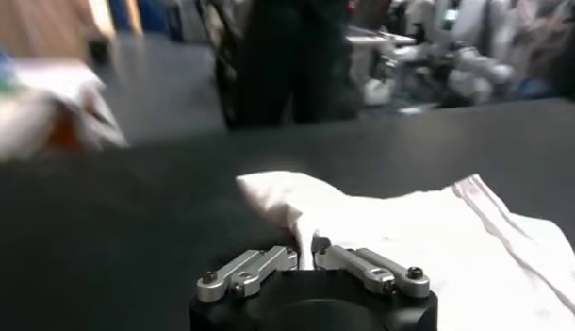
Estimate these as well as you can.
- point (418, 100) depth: 3.20 metres
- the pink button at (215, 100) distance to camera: Not in view
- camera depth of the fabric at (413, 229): 0.32 metres
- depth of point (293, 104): 1.25 metres
